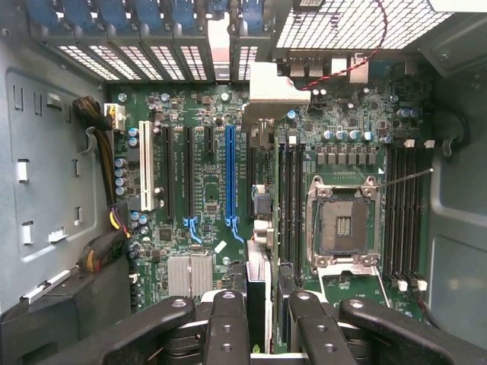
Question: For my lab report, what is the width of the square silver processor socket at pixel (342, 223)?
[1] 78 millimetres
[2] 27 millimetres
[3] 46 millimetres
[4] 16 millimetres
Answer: [1] 78 millimetres

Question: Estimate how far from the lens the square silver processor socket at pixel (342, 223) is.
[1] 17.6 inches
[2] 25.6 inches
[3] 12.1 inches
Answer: [3] 12.1 inches

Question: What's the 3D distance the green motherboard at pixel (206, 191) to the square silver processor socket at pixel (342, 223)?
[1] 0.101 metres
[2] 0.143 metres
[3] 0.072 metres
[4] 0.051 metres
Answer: [2] 0.143 metres

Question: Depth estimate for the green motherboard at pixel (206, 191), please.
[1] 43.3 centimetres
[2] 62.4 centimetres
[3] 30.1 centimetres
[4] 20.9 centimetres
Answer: [3] 30.1 centimetres

